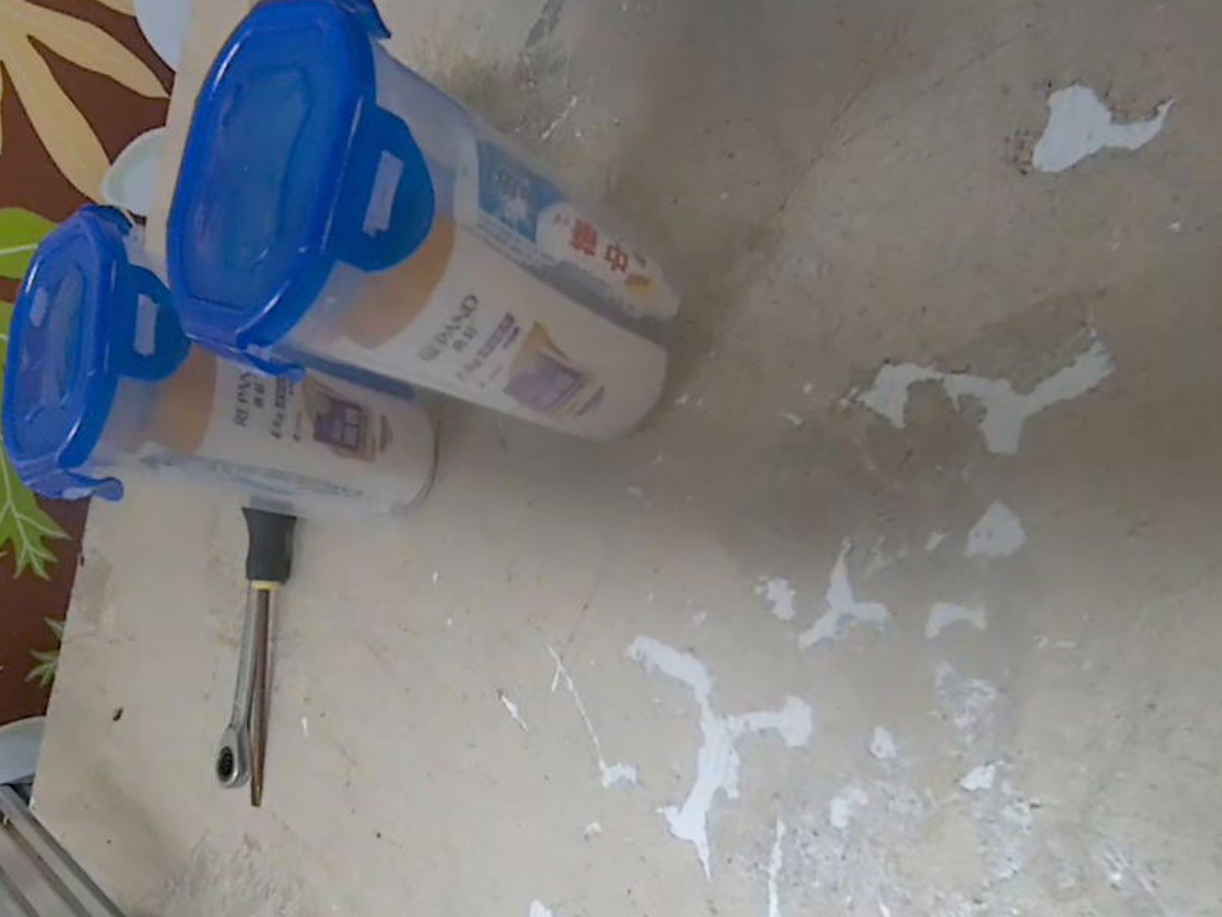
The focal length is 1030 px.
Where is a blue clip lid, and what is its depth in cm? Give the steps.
Position in the image: (95, 328)
Edge pixels: (26, 481), (135, 253)
Size in the image = √((135 - 26)² + (481 - 253)²) = 253 px
Physical size ≈ 8.1 cm
Distance = focal length × physical size / size in the image = 1030 × 8.1 / 253 = 33.0 cm
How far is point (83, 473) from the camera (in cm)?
34.0
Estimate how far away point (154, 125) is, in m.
0.707
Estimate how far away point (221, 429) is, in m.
0.359
